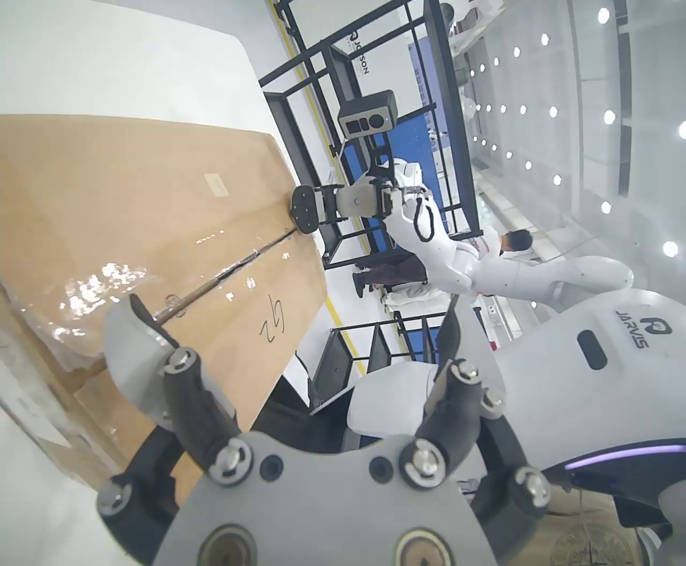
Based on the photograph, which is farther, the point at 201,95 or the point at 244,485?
the point at 201,95

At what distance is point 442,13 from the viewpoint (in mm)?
648

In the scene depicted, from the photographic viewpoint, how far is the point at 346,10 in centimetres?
217.9

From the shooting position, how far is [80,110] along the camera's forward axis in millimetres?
264

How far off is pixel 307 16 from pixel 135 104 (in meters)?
3.03

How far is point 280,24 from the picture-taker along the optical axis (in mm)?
2298

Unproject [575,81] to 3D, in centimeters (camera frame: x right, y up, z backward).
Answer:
(382.5, 318.6, -351.5)

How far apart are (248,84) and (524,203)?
18.975 feet

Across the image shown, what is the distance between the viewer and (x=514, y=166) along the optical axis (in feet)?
16.39

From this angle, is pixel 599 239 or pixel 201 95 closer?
pixel 201 95

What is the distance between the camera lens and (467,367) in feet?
0.27

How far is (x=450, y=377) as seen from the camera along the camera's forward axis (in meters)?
0.08

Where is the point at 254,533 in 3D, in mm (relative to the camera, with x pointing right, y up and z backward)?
(-14, -47, -46)

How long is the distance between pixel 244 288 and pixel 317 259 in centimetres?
17.2

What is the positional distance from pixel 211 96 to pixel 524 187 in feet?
20.34

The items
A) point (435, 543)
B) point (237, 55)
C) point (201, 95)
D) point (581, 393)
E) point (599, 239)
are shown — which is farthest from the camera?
point (599, 239)

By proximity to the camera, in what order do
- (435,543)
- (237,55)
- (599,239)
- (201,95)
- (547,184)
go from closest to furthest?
(435,543), (201,95), (237,55), (599,239), (547,184)

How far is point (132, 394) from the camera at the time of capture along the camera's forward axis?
0.07 metres

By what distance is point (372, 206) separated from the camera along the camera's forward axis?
32.2 centimetres

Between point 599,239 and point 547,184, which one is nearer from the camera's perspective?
point 599,239

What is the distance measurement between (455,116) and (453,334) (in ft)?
3.23

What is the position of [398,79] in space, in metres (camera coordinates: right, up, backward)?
(0.689, 2.027, -2.412)

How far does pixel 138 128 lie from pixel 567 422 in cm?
55.2
